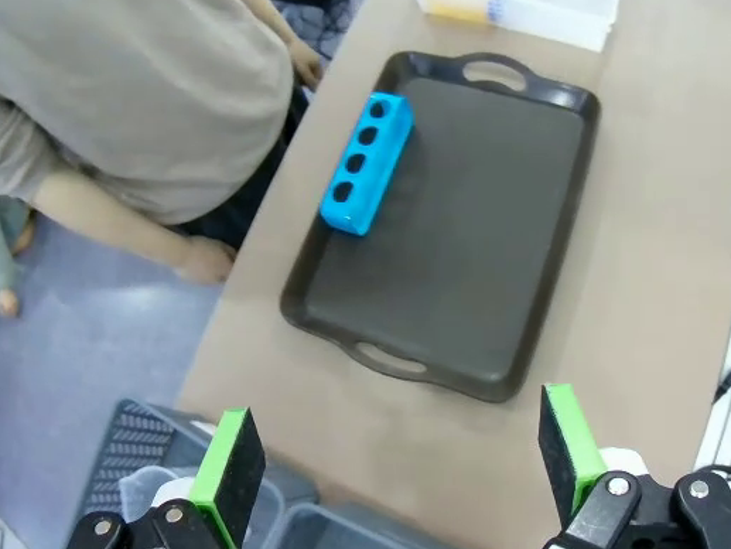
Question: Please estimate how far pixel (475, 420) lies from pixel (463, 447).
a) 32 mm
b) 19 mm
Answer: a

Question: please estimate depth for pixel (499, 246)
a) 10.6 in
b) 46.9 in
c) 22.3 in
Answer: c

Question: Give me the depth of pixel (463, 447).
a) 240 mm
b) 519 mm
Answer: b

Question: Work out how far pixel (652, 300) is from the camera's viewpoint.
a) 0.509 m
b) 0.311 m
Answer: a

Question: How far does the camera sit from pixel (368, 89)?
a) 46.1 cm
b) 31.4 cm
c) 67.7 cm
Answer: c

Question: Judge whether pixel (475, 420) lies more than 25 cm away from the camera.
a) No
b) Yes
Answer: b

